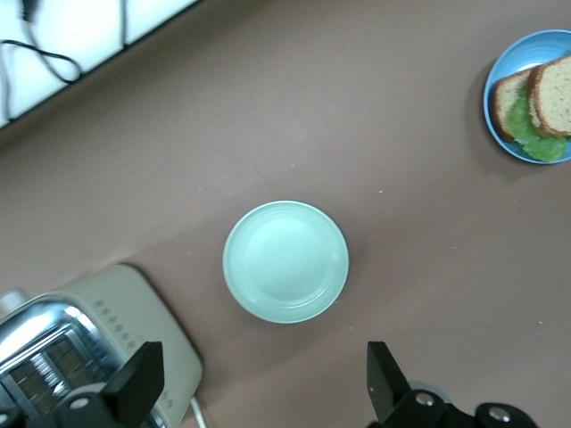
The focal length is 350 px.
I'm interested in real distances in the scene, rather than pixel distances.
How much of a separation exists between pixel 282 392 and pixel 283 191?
1.142 ft

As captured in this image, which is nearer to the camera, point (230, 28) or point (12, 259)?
point (230, 28)

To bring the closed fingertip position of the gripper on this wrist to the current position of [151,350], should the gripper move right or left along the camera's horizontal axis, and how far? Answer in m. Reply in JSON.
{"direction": "left", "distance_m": 0.045}

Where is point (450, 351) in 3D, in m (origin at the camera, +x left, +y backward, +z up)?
(-0.276, -0.586, -0.229)

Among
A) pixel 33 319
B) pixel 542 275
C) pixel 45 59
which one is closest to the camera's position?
pixel 33 319

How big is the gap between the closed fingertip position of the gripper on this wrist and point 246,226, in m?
0.39

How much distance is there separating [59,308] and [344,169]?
1.418 ft

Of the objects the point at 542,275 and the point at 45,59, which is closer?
the point at 45,59

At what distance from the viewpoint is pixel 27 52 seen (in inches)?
20.42

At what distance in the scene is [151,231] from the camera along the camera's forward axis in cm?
57.0

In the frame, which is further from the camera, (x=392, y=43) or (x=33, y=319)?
(x=392, y=43)

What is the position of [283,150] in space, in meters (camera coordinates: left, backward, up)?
(0.008, -0.556, 0.109)

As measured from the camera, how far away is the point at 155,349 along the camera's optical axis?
14.4 cm

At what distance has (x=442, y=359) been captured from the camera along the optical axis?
1.927 ft

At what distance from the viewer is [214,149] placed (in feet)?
1.83

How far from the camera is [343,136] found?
55.3 centimetres

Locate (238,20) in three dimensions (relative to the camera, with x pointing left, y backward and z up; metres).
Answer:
(0.078, -0.538, 0.309)

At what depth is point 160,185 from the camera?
56.3 cm

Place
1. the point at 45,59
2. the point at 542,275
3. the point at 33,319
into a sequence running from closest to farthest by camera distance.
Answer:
the point at 33,319 < the point at 45,59 < the point at 542,275

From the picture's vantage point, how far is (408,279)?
0.57 metres

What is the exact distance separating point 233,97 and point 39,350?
0.43 m

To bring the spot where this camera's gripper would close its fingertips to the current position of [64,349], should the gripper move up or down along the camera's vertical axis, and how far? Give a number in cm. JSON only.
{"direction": "down", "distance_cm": 9.6}

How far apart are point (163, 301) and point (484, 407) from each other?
0.56 m

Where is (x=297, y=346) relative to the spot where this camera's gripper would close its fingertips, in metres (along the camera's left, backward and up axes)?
(-0.026, -0.423, -0.157)

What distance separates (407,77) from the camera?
0.54 meters

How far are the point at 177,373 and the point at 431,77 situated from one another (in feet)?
1.94

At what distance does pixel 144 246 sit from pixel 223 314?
174mm
